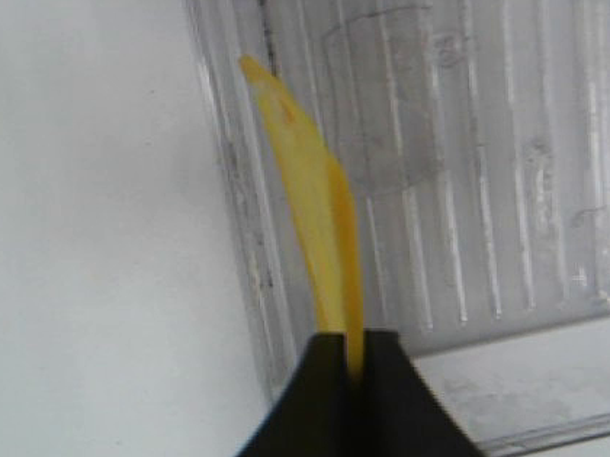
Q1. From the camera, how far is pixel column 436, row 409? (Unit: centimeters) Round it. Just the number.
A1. 9

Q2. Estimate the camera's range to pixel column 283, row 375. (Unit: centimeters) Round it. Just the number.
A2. 23

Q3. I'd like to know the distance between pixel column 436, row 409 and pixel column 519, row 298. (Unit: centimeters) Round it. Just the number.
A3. 14

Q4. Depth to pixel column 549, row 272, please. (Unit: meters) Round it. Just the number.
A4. 0.22

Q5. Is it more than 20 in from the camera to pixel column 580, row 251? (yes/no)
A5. no

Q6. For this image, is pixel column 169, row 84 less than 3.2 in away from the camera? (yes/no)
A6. no

